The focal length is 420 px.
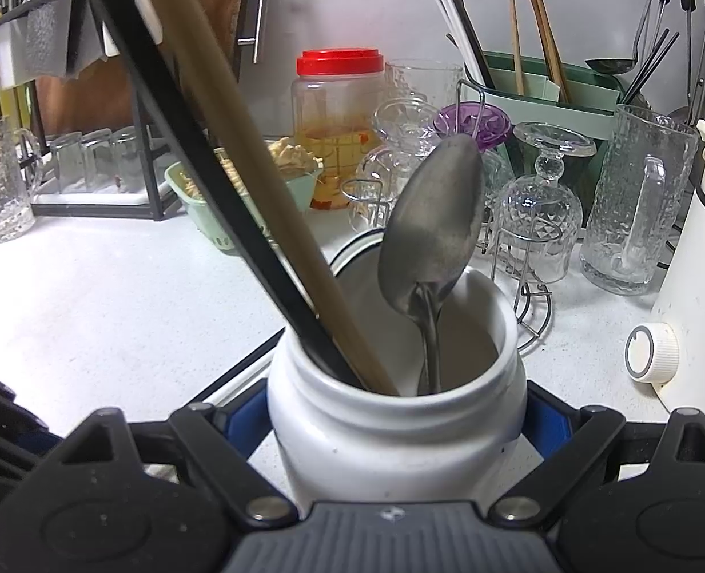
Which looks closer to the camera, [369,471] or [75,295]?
[369,471]

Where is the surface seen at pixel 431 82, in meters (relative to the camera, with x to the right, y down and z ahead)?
(0.069, -0.185, 0.347)

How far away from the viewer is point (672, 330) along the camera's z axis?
0.674ft

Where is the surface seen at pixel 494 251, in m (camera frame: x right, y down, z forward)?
(0.110, -0.027, 0.316)

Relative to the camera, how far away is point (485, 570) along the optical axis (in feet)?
0.133

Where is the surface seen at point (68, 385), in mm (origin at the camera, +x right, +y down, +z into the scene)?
(-203, 69, 245)

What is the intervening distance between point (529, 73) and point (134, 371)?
0.458m

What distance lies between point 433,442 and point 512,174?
251mm

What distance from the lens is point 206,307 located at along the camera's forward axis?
314 mm

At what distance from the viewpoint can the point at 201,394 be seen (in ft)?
0.806

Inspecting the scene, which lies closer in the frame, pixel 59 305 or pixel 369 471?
pixel 369 471

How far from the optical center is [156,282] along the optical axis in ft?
1.120

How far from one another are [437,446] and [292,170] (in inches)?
11.96

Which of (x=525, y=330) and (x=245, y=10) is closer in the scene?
(x=525, y=330)

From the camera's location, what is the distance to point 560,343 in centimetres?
27.4

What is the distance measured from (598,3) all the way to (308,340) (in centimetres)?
48.5

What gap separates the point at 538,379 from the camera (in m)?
0.249

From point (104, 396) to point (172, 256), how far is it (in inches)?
6.57

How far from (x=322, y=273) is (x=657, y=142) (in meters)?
0.291

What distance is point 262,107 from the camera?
1.666ft

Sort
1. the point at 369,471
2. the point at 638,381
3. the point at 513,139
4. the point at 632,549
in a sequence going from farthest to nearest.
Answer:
the point at 513,139
the point at 638,381
the point at 369,471
the point at 632,549

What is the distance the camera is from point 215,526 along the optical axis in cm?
4.9

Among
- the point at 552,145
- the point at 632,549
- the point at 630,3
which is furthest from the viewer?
the point at 630,3
